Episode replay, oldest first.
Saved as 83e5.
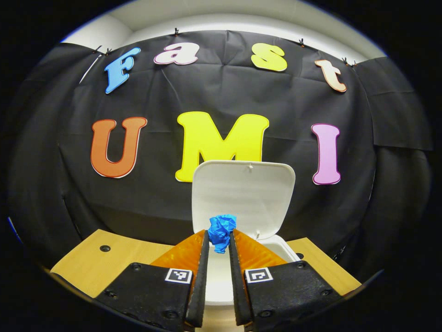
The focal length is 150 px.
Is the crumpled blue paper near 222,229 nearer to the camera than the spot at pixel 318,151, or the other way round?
crumpled blue paper near 222,229
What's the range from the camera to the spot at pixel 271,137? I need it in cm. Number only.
63.4
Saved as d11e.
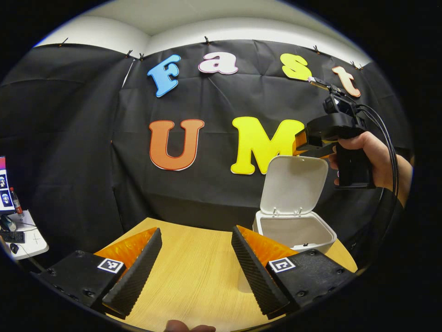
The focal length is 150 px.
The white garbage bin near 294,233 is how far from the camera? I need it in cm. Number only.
43.8
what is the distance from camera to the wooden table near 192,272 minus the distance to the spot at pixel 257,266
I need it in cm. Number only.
36.9
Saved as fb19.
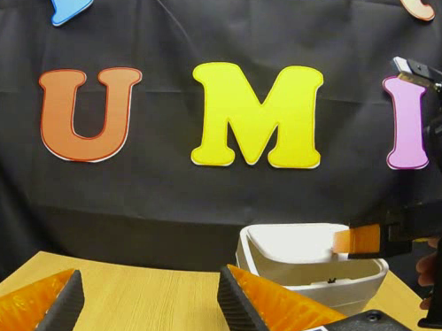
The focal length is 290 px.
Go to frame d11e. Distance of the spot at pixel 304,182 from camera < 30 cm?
No
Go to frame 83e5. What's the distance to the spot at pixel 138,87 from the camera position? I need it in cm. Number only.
56.2
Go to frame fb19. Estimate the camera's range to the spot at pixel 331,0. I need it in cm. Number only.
79.5
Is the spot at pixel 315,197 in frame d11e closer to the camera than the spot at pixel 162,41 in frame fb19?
Yes
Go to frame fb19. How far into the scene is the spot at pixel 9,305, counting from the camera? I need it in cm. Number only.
7.7
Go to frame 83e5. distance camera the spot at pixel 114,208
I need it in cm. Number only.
57.8
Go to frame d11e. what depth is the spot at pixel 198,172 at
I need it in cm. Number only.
79.1
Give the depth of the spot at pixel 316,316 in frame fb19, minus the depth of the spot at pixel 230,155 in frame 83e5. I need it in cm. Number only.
-53.8
